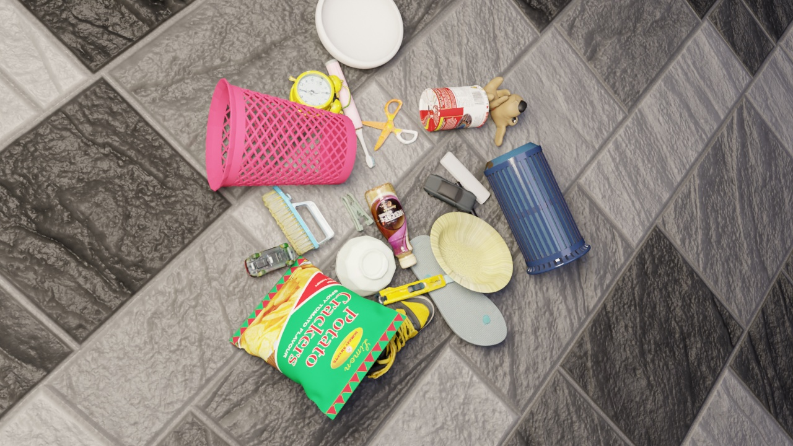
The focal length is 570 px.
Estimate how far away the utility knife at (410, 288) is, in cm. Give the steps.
Opposite edges: (377, 299), (452, 278)
Actual size parallel to the image plane ≈ 15.0 cm
Apparent size = √((452 - 377)² + (299 - 278)²) = 78 px
Depth = focal length · actual size / apparent size = 570 · 15.0 / 78 = 109.6 cm
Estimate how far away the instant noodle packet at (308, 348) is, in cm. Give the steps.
Opposite edges: (268, 292), (370, 368)
Actual size parallel to the image plane ≈ 21.3 cm
Apparent size = √((370 - 268)² + (368 - 292)²) = 127 px
Depth = focal length · actual size / apparent size = 570 · 21.3 / 127 = 95.6 cm
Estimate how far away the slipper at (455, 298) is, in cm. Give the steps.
Opposite edges: (410, 240), (504, 339)
Actual size parallel to the image plane ≈ 27.3 cm
Apparent size = √((504 - 410)² + (339 - 240)²) = 137 px
Depth = focal length · actual size / apparent size = 570 · 27.3 / 137 = 113.6 cm
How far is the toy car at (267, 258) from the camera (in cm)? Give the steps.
Opposite edges: (245, 269), (295, 251)
Actual size parallel to the image plane ≈ 9.3 cm
Apparent size = √((295 - 245)² + (269 - 251)²) = 53 px
Depth = focal length · actual size / apparent size = 570 · 9.3 / 53 = 100.0 cm
